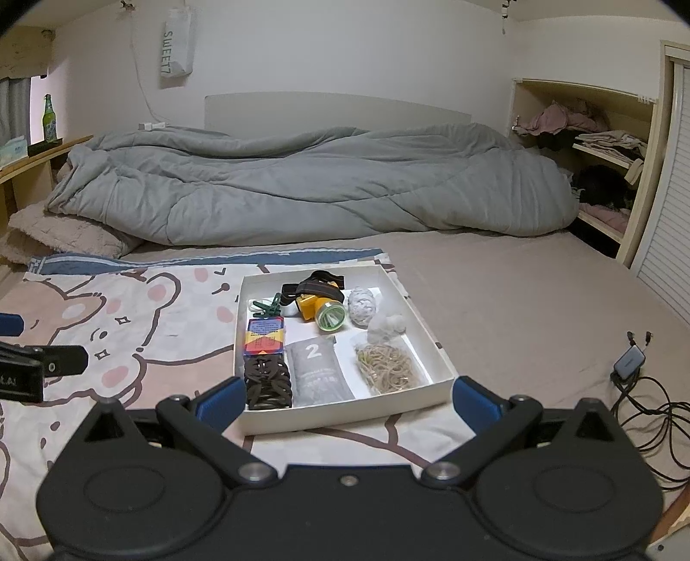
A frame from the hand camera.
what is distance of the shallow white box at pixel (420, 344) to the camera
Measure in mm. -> Around 475 mm.
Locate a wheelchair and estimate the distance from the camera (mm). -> This image doesn't seem to have a wheelchair in it.
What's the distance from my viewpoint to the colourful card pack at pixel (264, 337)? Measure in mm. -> Depth: 475 mm.
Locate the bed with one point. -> (518, 294)
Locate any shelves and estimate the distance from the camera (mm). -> (604, 156), 815 mm
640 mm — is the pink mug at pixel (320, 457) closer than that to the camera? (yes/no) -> No pink mug in view, so I can't say.
